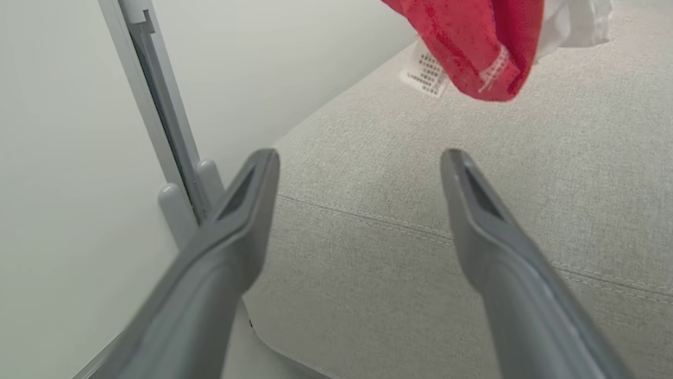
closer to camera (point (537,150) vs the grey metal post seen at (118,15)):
point (537,150)
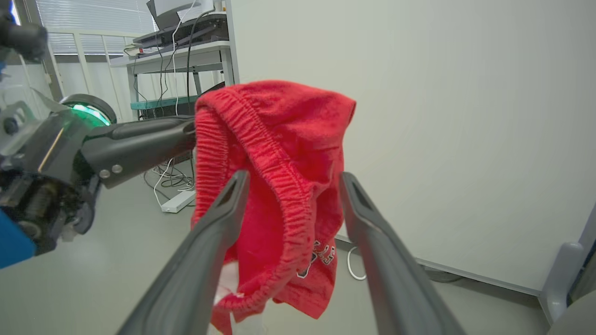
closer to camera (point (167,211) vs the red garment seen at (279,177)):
red garment seen at (279,177)
